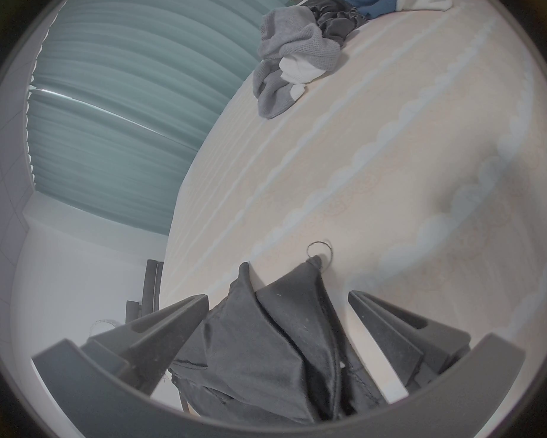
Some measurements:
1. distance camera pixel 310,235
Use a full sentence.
Pixel 310,235 has a depth from the camera of 13.1cm.
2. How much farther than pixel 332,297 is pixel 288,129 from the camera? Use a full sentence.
Depth-wise, pixel 288,129 exceeds pixel 332,297 by 10.3cm.
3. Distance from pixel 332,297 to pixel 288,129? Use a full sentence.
The straight-line distance between pixel 288,129 and pixel 332,297 is 21.6cm.
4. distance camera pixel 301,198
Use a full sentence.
In this image, the depth of pixel 301,198 is roughly 14.9cm.
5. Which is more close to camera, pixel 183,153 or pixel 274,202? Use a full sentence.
When pixel 183,153 and pixel 274,202 are compared by distance to the camera, the closer is pixel 274,202.
